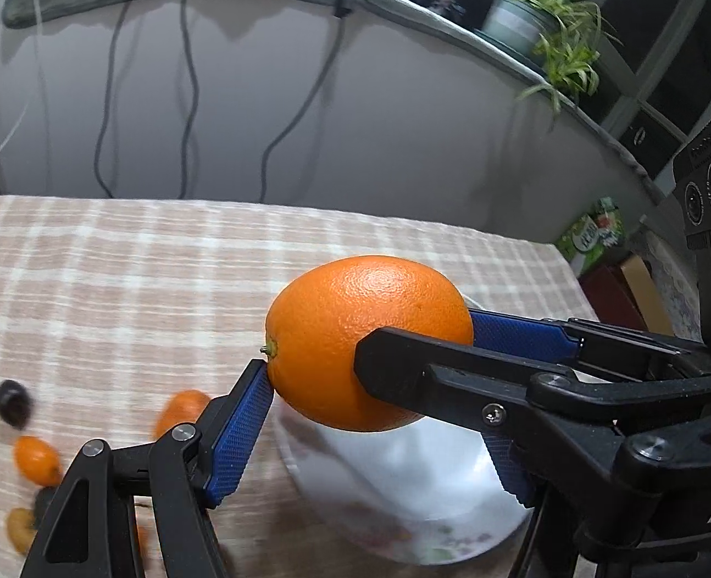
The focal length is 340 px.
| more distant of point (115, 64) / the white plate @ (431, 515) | point (115, 64) |
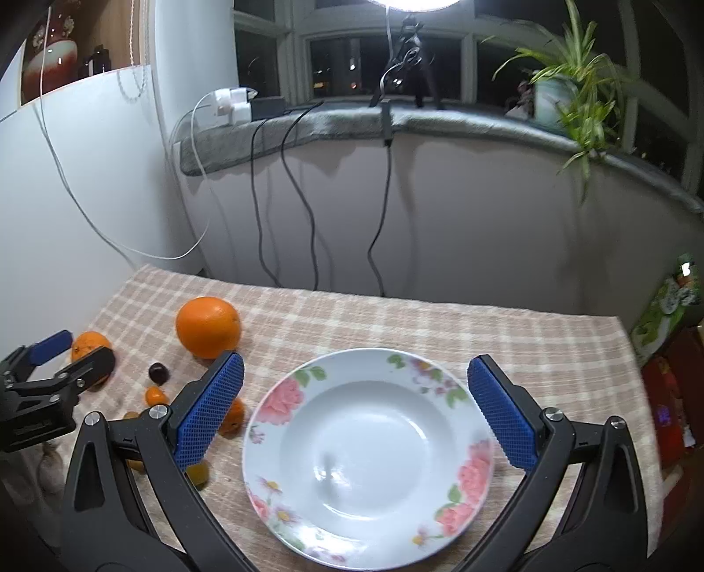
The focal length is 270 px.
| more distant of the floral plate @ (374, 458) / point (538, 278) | point (538, 278) |
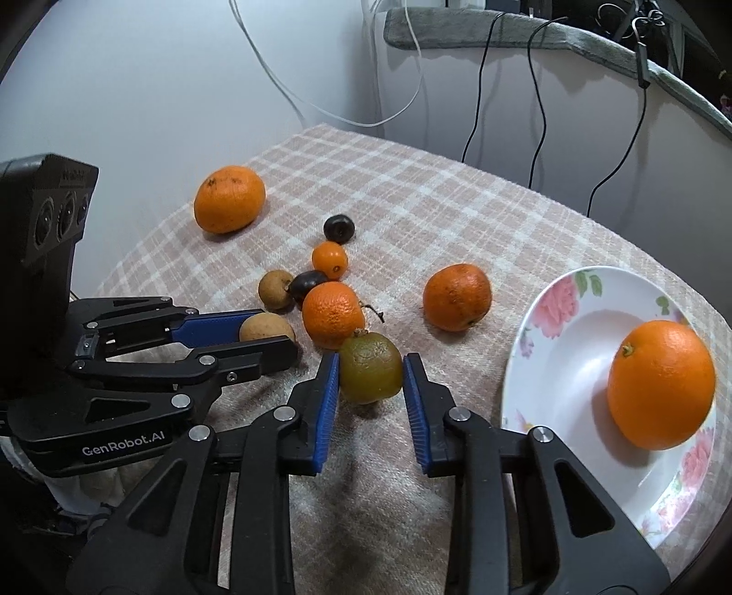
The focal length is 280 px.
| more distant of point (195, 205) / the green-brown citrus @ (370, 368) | point (195, 205) |
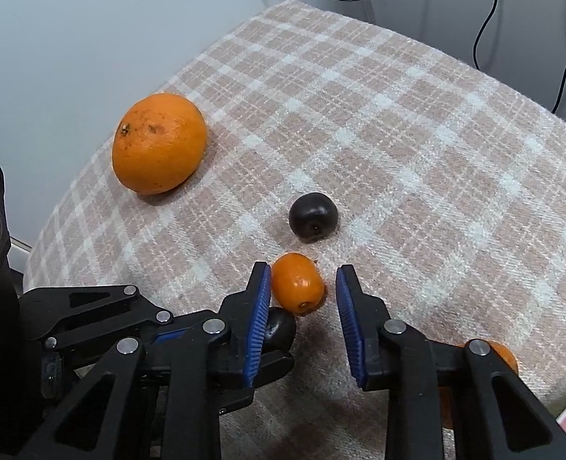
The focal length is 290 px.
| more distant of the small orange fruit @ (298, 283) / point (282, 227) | point (282, 227) |
